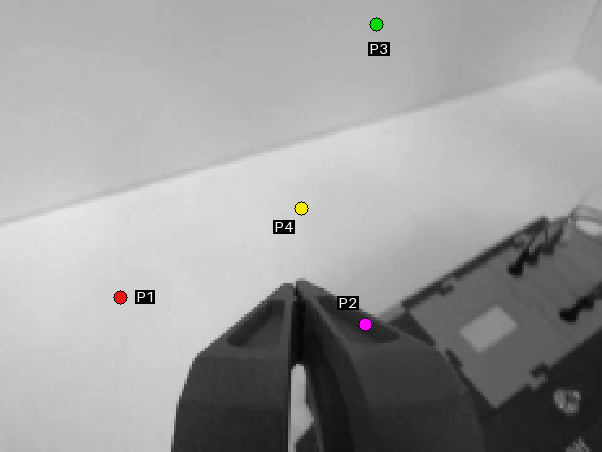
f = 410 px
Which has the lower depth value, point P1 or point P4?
Point P1 is nearer the lens.
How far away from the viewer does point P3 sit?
57.5 centimeters or so.
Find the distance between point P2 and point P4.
~46.8 centimeters
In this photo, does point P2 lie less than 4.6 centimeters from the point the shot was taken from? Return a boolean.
False
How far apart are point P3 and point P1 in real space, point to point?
About 49.6 centimeters apart.
